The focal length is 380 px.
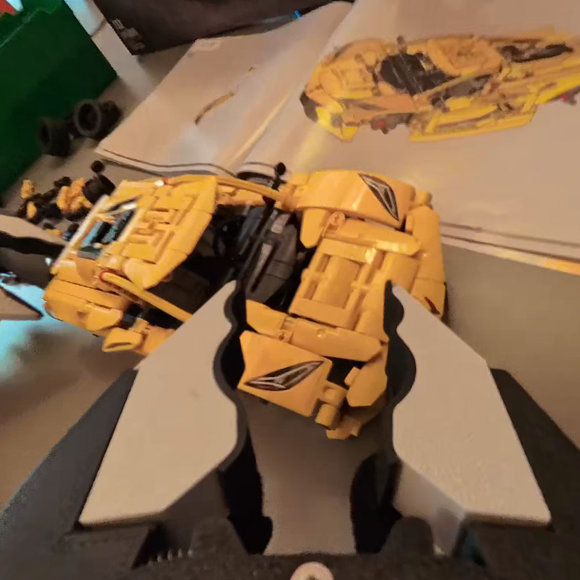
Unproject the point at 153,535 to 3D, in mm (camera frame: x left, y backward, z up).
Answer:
(21, -59, -39)

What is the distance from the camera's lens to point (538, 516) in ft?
0.18

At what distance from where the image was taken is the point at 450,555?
0.199 ft

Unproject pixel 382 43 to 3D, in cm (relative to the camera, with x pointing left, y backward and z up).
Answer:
(-6.5, -27.0, 16.3)

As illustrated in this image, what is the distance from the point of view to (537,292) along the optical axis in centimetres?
16.3

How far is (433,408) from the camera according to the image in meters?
0.08

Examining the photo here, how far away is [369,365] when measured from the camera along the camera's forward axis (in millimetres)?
147

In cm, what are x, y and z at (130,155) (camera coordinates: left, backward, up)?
(16.3, -43.0, 13.6)

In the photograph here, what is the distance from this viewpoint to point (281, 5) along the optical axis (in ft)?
1.40

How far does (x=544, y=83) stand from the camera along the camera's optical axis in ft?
0.72

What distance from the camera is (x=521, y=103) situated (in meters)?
0.22

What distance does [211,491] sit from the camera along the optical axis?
65mm
